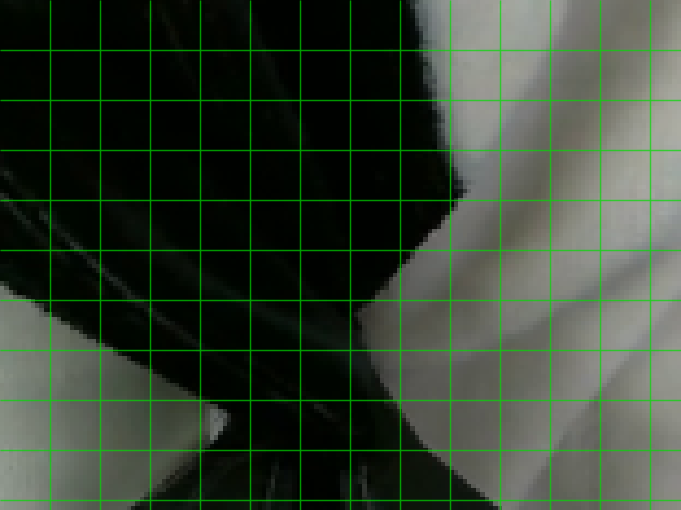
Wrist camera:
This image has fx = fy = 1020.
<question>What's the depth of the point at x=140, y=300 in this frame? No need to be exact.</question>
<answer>11 cm</answer>
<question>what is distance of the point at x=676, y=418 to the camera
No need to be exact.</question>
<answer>17 cm</answer>
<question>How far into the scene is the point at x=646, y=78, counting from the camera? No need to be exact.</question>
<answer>14 cm</answer>
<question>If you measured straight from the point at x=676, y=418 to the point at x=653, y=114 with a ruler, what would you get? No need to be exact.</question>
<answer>6 cm</answer>
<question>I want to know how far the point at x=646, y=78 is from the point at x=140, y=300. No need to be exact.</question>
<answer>8 cm</answer>
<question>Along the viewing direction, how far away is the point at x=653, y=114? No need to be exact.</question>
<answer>14 cm</answer>
